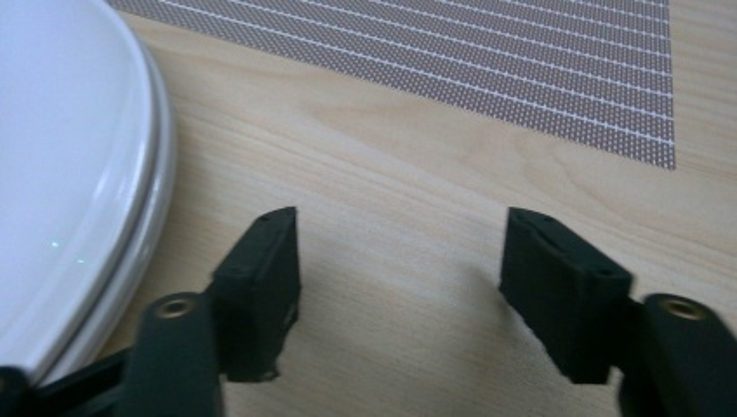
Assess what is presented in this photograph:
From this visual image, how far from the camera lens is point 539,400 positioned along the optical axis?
96 millimetres

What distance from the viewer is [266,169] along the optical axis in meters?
0.130

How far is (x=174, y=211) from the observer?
0.121 metres

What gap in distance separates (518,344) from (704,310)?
0.047 meters

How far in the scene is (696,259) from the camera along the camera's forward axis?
0.116m

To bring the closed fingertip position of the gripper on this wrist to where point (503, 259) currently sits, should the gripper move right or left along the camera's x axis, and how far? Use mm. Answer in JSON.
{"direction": "right", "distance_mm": 27}

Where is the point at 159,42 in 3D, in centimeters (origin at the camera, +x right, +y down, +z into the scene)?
(-8.9, -7.1, 16.0)

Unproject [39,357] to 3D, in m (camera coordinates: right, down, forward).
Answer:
(-0.067, 0.030, 0.077)

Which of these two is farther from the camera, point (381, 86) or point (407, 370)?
point (381, 86)

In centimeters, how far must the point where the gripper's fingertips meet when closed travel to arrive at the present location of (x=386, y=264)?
1.1

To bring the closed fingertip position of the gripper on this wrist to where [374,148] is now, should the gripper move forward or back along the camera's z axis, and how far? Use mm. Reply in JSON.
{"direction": "forward", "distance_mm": 22}

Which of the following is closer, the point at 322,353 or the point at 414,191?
the point at 322,353

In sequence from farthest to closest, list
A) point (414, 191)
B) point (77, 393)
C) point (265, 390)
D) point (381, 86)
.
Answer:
point (381, 86), point (414, 191), point (265, 390), point (77, 393)

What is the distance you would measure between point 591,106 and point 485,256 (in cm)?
8.1

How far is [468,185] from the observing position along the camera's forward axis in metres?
0.128

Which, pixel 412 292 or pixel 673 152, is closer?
pixel 412 292

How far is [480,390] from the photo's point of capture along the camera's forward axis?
3.84 inches

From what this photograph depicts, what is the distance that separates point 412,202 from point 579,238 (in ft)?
0.185

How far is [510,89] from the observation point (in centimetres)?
15.0

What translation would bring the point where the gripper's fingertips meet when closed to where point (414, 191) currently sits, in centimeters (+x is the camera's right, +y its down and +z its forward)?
(0.7, -1.2, 1.4)

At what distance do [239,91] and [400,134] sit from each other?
0.066 meters

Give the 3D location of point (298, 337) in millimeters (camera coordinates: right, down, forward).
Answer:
(-19, 36, 103)

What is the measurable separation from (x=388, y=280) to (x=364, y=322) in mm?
14

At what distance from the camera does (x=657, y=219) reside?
0.123 m

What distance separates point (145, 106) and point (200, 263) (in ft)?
0.154

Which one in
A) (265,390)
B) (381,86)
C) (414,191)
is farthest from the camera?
(381,86)

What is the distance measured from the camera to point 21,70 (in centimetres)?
13.4
